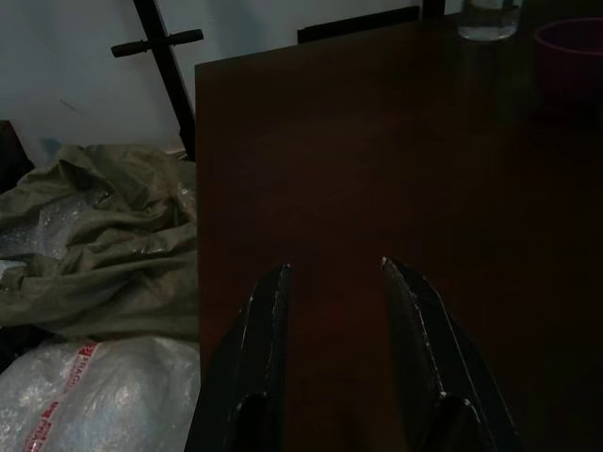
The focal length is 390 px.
1. Which has the lower depth value, the surface at (x=491, y=420) or the surface at (x=178, y=321)?
a: the surface at (x=178, y=321) b: the surface at (x=491, y=420)
b: the surface at (x=491, y=420)
2. If I'm looking through this camera, how far away is the surface at (x=87, y=421)?
a: 33.1 cm b: 61.1 cm c: 112.9 cm
b: 61.1 cm
3. Find the distance between the surface at (x=433, y=121) and the camera.
a: 82.1 cm b: 37.5 cm c: 180.0 cm d: 17.1 cm
b: 37.5 cm
